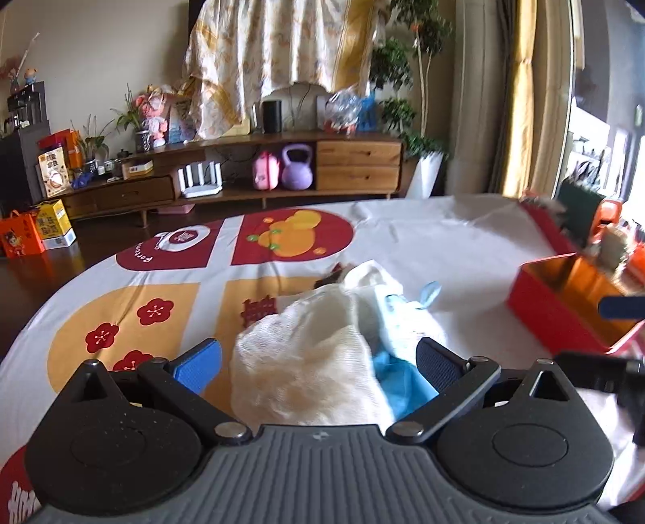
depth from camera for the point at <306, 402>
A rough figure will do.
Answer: 18 centimetres
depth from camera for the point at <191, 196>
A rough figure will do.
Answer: 159 centimetres
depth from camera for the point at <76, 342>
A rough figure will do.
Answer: 28 centimetres
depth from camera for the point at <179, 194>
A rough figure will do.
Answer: 159 centimetres
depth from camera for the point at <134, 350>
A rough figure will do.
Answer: 28 centimetres
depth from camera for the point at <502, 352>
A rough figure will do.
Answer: 28 centimetres
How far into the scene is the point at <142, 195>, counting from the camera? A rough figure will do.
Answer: 148 centimetres
